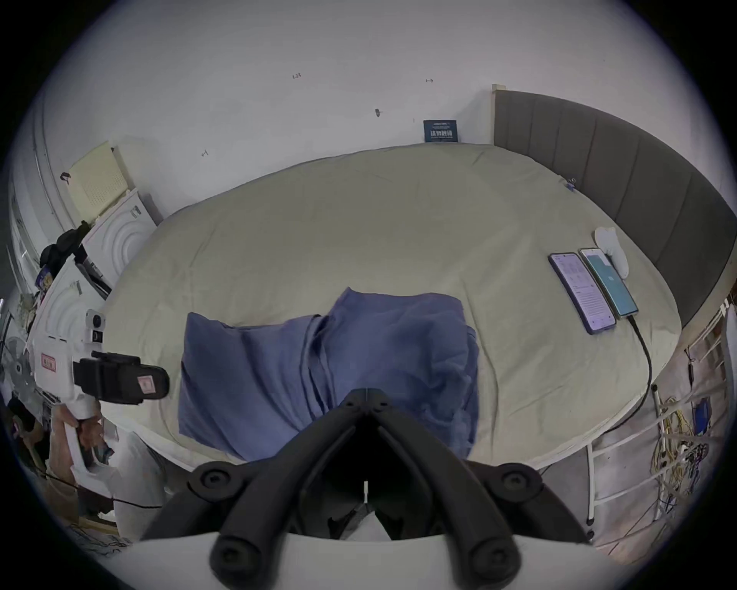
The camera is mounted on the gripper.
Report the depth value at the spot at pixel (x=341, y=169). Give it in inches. It's 28.9 in away.
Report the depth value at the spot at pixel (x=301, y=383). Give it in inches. It's 8.5 in away.
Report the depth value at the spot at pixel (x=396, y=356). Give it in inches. It's 8.4 in away.
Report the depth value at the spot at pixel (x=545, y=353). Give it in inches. It's 8.3 in away.
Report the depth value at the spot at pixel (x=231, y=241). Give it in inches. It's 19.6 in away.
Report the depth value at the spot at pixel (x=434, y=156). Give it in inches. It's 27.2 in away.
